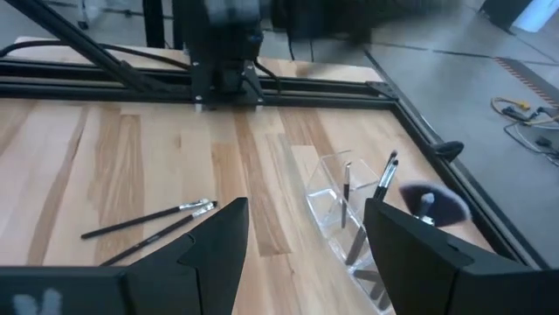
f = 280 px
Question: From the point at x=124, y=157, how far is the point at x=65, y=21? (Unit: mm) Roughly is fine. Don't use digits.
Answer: one hundred eighty-nine millimetres

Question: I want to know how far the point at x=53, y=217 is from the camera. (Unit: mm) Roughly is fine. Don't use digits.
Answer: three hundred thirteen millimetres

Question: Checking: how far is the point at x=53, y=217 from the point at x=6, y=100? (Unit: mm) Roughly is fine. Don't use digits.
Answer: two hundred twenty-seven millimetres

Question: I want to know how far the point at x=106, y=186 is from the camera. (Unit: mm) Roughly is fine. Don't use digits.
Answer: three hundred fifty-two millimetres

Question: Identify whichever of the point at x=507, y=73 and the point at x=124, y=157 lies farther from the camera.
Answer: the point at x=507, y=73

